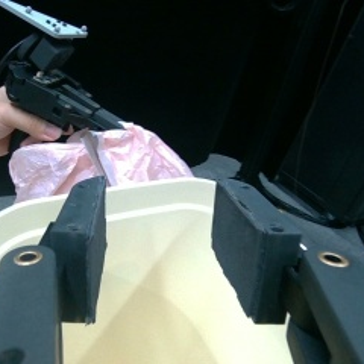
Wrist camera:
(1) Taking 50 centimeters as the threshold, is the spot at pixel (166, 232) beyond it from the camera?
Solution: Nope.
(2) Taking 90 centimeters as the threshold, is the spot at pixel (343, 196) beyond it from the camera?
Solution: Yep.
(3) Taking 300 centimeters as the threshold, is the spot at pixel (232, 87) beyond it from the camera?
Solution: Nope.
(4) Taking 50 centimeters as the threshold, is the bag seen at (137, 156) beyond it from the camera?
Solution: Nope.
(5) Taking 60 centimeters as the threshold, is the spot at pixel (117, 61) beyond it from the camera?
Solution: Yep.
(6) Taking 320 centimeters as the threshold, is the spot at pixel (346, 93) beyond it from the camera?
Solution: Nope.
